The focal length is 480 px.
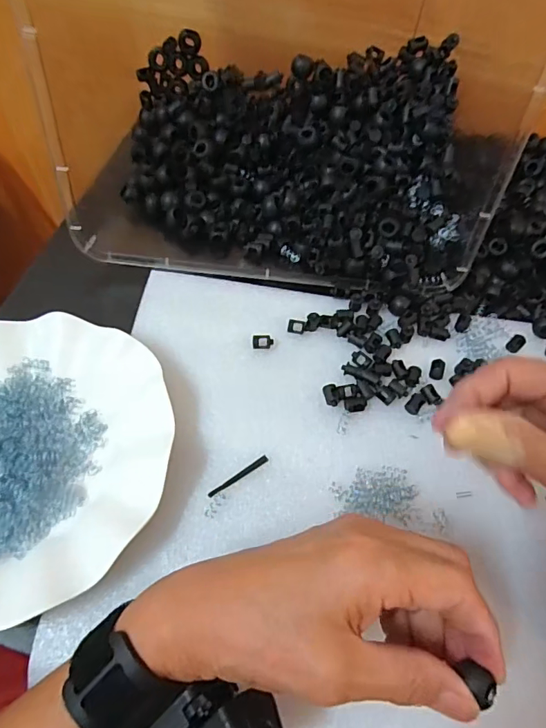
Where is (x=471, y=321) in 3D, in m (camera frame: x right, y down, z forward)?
(0.150, -0.032, 0.362)

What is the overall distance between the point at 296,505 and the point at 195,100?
0.327 m

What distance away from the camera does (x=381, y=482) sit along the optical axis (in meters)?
0.298

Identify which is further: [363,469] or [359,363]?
[359,363]

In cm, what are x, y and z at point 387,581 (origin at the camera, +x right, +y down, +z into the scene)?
(4.5, 8.5, 18.6)

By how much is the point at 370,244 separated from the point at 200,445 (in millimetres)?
194

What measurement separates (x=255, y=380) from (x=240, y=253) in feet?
0.369

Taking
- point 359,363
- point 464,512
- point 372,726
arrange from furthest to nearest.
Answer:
point 359,363 → point 464,512 → point 372,726

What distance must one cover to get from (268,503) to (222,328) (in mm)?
130

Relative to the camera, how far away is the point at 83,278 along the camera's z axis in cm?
36.9

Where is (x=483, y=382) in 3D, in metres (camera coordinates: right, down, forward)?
(0.103, 0.009, 0.234)

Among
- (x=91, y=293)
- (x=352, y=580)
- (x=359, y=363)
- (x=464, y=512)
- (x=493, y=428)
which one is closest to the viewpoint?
(x=352, y=580)

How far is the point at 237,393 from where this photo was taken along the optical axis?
326mm

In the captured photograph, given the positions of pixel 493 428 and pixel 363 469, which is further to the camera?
pixel 363 469

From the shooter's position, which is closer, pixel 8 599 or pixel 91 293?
pixel 8 599

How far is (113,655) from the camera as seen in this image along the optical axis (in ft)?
0.639

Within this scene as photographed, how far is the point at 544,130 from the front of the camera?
0.440 m

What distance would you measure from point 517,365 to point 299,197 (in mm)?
212

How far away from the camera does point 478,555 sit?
0.926 feet

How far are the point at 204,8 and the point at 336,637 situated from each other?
50.0cm

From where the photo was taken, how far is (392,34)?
402 millimetres

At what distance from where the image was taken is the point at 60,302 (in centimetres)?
37.2

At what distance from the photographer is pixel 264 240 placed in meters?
0.377
